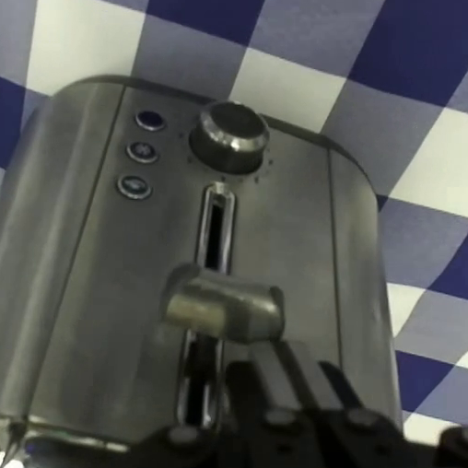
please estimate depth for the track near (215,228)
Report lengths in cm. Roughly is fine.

21

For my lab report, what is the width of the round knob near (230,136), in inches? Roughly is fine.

1

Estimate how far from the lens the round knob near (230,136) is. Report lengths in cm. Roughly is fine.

22

